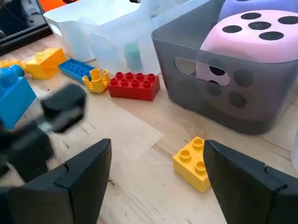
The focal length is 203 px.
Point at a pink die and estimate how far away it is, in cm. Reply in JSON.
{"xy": [256, 46], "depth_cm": 15.4}
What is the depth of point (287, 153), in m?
0.17
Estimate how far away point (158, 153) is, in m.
0.20
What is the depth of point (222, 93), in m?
0.18
